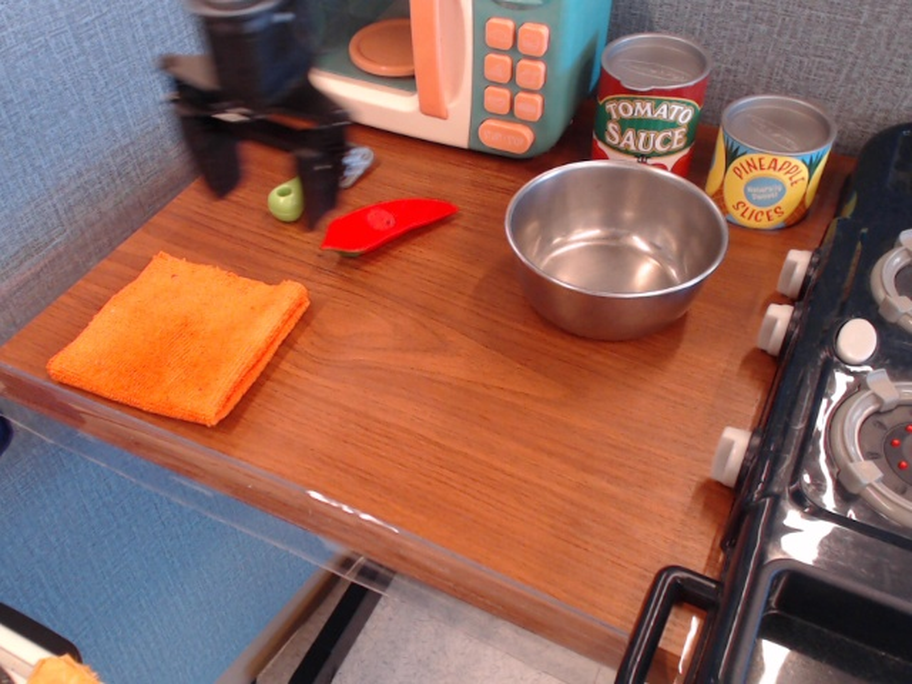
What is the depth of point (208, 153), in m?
0.416
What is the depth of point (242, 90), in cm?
37.5
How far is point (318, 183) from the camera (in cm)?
38.8
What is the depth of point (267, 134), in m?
0.397
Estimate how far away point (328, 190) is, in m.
0.392
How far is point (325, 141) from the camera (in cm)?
38.0
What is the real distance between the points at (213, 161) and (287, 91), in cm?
6.1
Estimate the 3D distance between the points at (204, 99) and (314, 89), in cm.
5.8
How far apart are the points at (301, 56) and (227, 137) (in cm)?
6.7
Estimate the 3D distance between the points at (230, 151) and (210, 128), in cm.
2.1
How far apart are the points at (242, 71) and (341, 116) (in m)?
0.045
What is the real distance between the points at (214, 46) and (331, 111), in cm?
5.5
